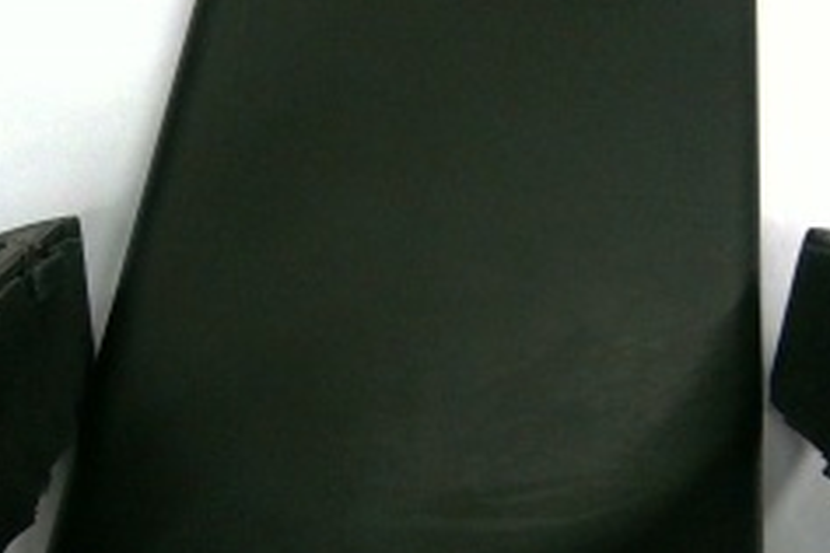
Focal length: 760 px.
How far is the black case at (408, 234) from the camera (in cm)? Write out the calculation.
True size ~ 7.1 cm
Endpoints: (134, 234), (754, 234)
Size in pixels = 754 - 134 = 620 px
Distance from the camera = focal length * true size / size in pixels = 760 * 7.1 / 620 = 8.7 cm
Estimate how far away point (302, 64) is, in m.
0.09
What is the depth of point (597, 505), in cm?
7.8
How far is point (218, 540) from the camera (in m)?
0.08
